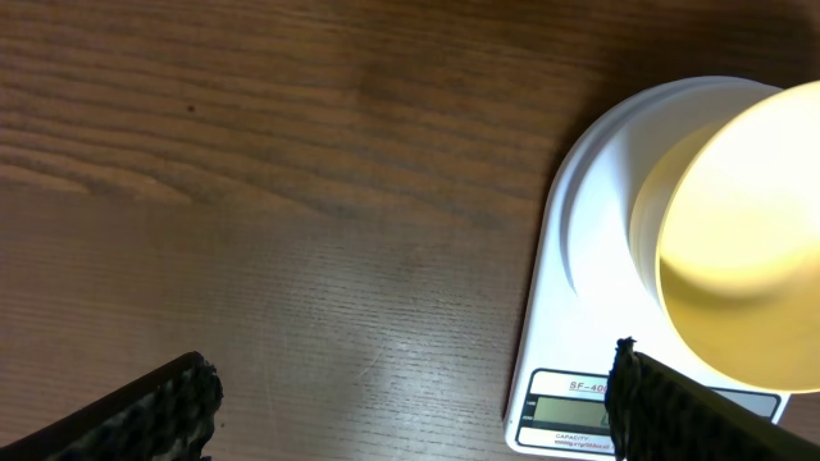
> Please say if the scale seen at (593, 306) is on the left or right of the tool.
Right.
> How distant is the pale yellow bowl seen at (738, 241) from the gripper fingertips?
7.8 inches.
> How far should I advance the hand so its fingertips are level with the scale?
4.2 inches.
